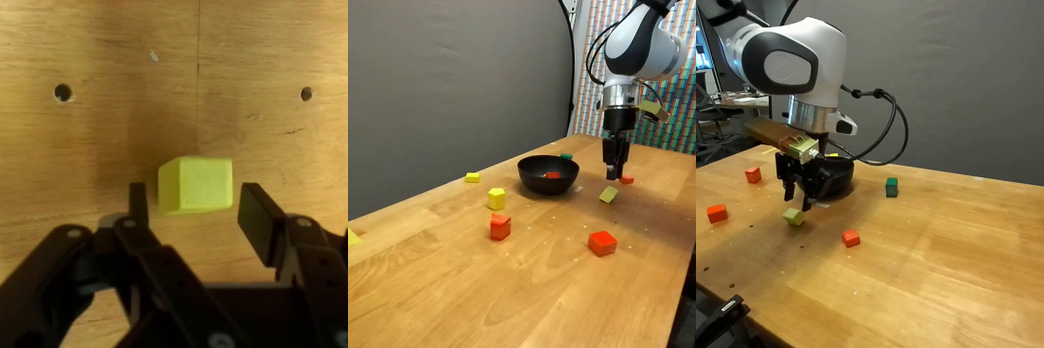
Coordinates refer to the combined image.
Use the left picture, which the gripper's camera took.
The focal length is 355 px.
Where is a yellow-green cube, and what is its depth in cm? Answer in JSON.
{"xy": [197, 185], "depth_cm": 18.8}
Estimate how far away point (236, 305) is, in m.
0.089
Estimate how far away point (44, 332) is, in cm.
8.0
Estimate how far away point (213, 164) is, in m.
0.190
